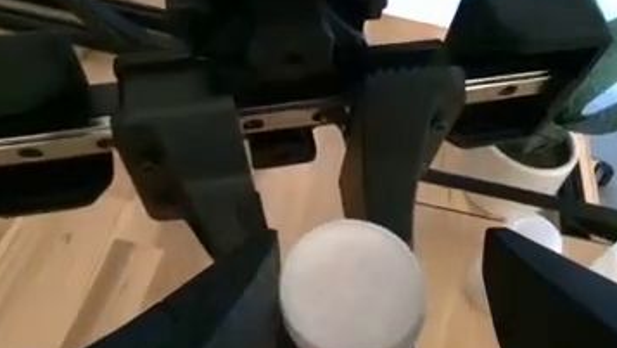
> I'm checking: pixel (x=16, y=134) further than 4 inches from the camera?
Yes
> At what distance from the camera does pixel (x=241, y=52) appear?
About 6.4 inches
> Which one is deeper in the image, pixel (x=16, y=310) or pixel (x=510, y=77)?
Pixel (x=16, y=310)
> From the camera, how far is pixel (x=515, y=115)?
About 7.4 inches
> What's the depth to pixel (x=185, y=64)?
About 6.5 inches
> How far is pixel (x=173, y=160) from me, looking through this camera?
About 6.1 inches
